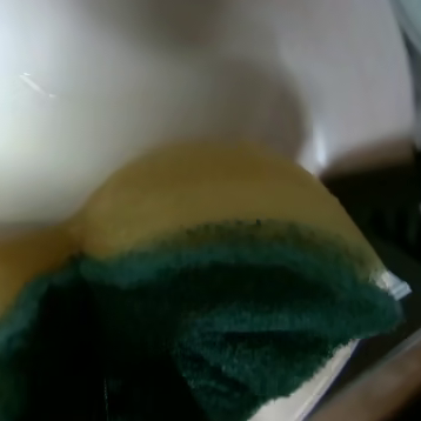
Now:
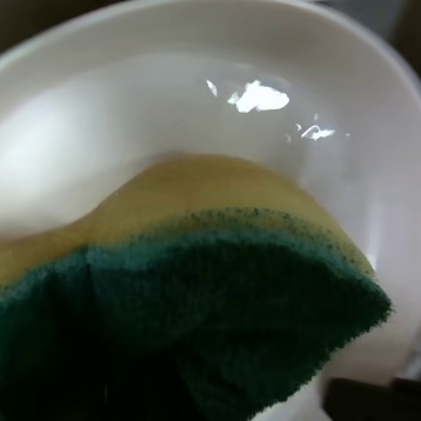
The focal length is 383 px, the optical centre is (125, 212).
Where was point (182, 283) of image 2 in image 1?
moved
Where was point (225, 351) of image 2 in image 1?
moved
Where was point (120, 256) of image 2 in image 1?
moved
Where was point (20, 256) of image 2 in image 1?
moved
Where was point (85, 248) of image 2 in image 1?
moved
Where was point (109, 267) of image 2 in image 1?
moved
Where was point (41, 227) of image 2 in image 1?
moved
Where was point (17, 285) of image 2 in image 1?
moved
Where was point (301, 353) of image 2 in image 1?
on the gripper
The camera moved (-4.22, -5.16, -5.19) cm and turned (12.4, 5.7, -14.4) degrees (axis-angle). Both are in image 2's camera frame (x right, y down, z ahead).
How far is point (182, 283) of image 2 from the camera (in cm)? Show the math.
Match in image 1: it moved, so can't triangulate
Estimated depth ~ 7.8 cm
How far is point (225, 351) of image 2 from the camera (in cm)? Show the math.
Match in image 1: it moved, so can't triangulate
Estimated depth ~ 8.3 cm
